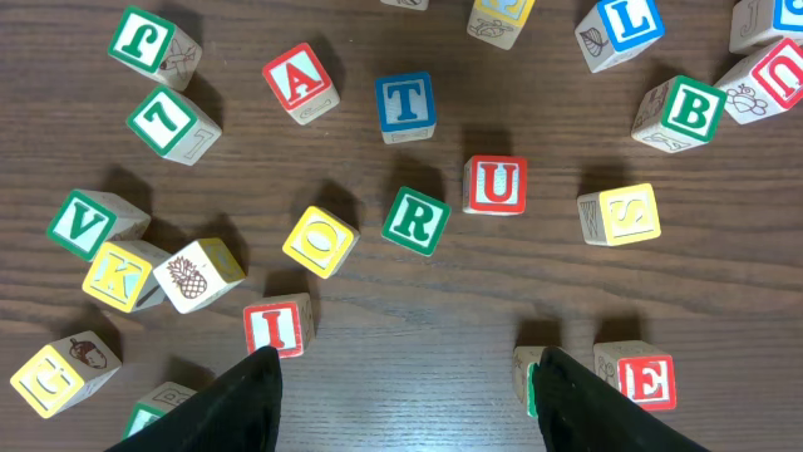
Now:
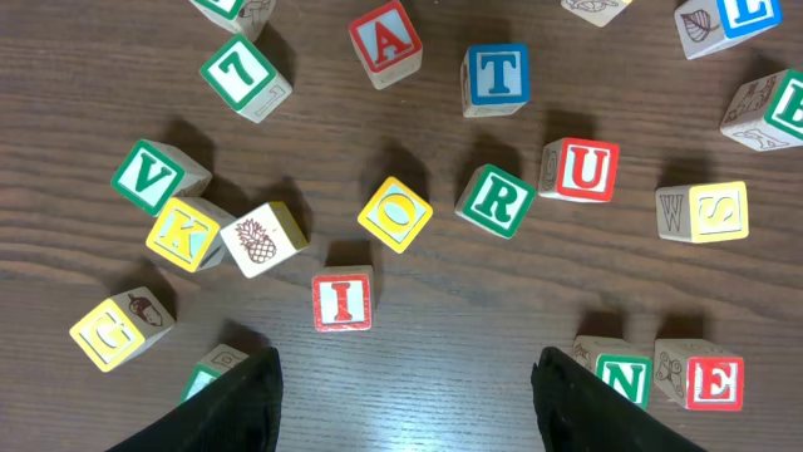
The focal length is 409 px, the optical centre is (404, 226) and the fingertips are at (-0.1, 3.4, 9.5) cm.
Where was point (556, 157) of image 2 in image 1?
[469, 174]
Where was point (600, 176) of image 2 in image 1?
[511, 189]
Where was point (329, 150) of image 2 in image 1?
[260, 185]
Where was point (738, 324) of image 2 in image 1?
[673, 322]
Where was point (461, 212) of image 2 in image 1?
[382, 235]
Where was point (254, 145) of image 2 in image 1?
[188, 186]
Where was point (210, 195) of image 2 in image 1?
[151, 237]
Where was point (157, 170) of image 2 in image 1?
[90, 217]
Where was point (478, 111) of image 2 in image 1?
[393, 137]
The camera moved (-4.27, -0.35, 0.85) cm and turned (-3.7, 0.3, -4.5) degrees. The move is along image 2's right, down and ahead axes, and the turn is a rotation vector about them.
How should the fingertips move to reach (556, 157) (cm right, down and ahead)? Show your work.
In image 1: (469, 174)
Lens distortion: small
With the camera's turn undone = (469, 174) rotated by (3.7, -0.3, 4.5) degrees = (472, 152)
Parallax in x = 472 - 556 = -84 px
Pixels from centre = 472 - 404 = 68 px
Depth = (focal length * move right - pixels from centre * move ahead) / parallax = (409 * (-4.27) - 68 * 0.85) / (-84) = (-1746.43 - 57.8) / (-84) = -1804.23 / (-84) = 21.5 cm
Right of the camera = (x - centre x) * depth / focal length = (556 - 404) * 21.5 / 409 = 8.0 cm
Down from the camera = (y - centre y) * depth / focal length = (157 - 226) * 21.5 / 409 = -3.6 cm
From the fingertips = (right, down, depth) - fingertips = (8.0, -3.6, 21.5) - (-0.1, 3.4, 9.5) = (8.1, -7.0, 12.0) cm
If I closed now, would that point be between the fingertips? no
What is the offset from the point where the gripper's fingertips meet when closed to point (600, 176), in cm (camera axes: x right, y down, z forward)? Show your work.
In image 1: (511, 189)
Lens distortion: small
With the camera's turn undone = (511, 189) rotated by (3.7, -0.3, 4.5) degrees = (513, 171)
Parallax in x = 513 - 600 = -87 px
Pixels from centre = 513 - 404 = 109 px
Depth = (focal length * move right - pixels from centre * move ahead) / parallax = (409 * (-4.27) - 109 * 0.85) / (-87) = (-1746.43 - 92.65) / (-87) = -1839.08 / (-87) = 21.1 cm
Right of the camera = (x - centre x) * depth / focal length = (600 - 404) * 21.1 / 409 = 10.1 cm
Down from the camera = (y - centre y) * depth / focal length = (176 - 226) * 21.1 / 409 = -2.6 cm
From the fingertips = (right, down, depth) - fingertips = (10.1, -2.6, 21.1) - (-0.1, 3.4, 9.5) = (10.2, -6.0, 11.6) cm
If I closed now, would that point be between the fingertips? no
